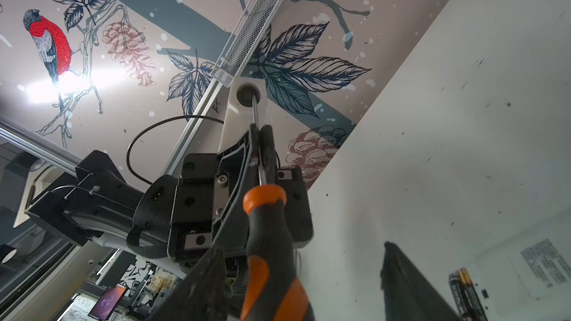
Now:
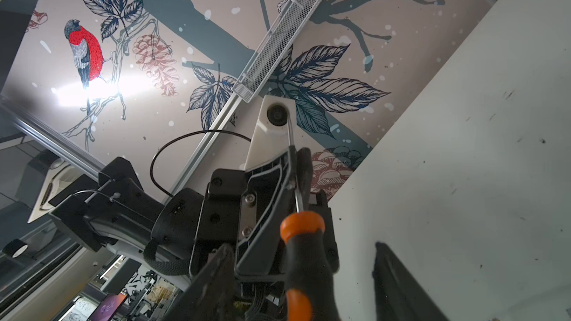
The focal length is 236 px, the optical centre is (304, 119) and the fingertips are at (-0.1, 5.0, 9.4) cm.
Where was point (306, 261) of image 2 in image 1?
[266, 229]
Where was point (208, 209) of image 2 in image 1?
[182, 193]
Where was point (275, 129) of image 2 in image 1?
[246, 110]
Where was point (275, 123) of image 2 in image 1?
[246, 104]
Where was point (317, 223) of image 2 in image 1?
[278, 194]
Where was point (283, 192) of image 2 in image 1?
[247, 169]
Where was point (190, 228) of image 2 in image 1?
[168, 212]
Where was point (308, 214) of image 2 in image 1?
[269, 186]
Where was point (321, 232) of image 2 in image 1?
[283, 203]
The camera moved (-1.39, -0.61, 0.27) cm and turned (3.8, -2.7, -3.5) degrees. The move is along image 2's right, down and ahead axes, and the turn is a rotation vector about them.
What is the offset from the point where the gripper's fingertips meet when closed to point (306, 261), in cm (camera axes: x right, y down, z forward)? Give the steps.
Same point in image 1: (266, 229)
Lens distortion: small
Corrected for the turn = (266, 229) rotated by (-3.8, 2.7, 3.5) degrees = (269, 245)
Parallax in x = 269 - 306 = -37 px
Pixels from centre = 269 - 304 = -35 px
Depth = (focal length * move right - pixels from centre * move ahead) / parallax = (236 * (-1.39) - (-35) * 0.27) / (-37) = (-328.04 - (-9.45)) / (-37) = -318.59 / (-37) = 8.6 cm
Right of the camera ~ 0.1 cm
Down from the camera ~ 4.8 cm
From the fingertips = (right, down, depth) - fingertips = (0.1, 4.8, 8.6) - (-0.1, 5.0, 9.4) = (0.2, -0.2, -0.8) cm
If I closed now, would that point be between the fingertips? yes
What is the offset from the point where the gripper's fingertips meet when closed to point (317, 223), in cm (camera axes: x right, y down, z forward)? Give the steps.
Same point in image 1: (278, 194)
Lens distortion: small
Corrected for the turn = (278, 194) rotated by (-3.8, 2.7, 3.5) degrees = (284, 210)
Parallax in x = 284 - 317 = -33 px
Pixels from centre = 284 - 304 = -20 px
Depth = (focal length * move right - pixels from centre * move ahead) / parallax = (236 * (-1.39) - (-20) * 0.27) / (-33) = (-328.04 - (-5.4)) / (-33) = -322.64 / (-33) = 9.8 cm
Right of the camera ~ 0.5 cm
Down from the camera ~ 4.0 cm
From the fingertips = (right, down, depth) - fingertips = (0.5, 4.0, 9.8) - (-0.1, 5.0, 9.4) = (0.6, -1.0, 0.4) cm
If I closed now, would that point be between the fingertips? maybe
